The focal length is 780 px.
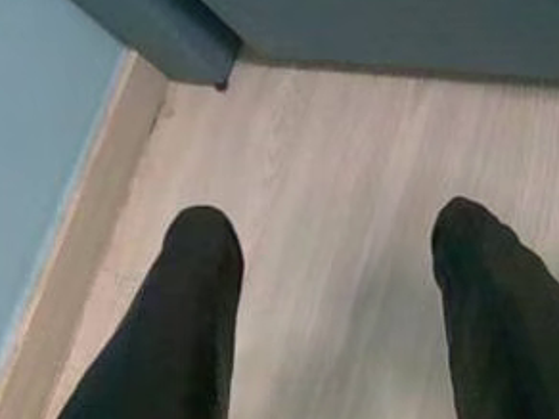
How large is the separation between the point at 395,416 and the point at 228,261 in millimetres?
593

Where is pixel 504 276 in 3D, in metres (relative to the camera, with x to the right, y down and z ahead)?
(0.024, 0.007, 0.084)

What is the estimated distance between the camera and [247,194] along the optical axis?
0.80 m

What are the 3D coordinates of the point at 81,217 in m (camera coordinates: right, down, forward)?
(-0.200, 0.006, 0.789)

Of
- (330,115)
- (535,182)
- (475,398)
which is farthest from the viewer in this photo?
(330,115)

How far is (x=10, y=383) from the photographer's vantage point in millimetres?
738

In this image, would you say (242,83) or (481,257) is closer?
(481,257)

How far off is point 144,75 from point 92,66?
7.3 centimetres

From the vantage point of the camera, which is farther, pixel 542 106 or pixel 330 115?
pixel 330 115

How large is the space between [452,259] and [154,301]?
0.04 meters

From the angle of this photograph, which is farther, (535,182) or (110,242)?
(110,242)

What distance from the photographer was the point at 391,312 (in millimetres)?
688

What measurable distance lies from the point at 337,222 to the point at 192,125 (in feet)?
0.74

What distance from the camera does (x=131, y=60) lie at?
2.661 feet

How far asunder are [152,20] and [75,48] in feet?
0.32

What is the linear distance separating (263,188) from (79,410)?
72.5cm

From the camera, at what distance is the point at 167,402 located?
0.228ft

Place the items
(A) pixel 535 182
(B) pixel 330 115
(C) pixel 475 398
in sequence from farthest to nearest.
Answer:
(B) pixel 330 115 > (A) pixel 535 182 > (C) pixel 475 398

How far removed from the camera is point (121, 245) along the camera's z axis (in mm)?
836

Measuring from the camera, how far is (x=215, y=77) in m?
0.81

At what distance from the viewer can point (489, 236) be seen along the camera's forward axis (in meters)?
0.09

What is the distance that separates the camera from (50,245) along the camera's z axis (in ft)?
2.51

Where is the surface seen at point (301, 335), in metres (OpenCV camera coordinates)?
(0.020, 0.112, 0.717)
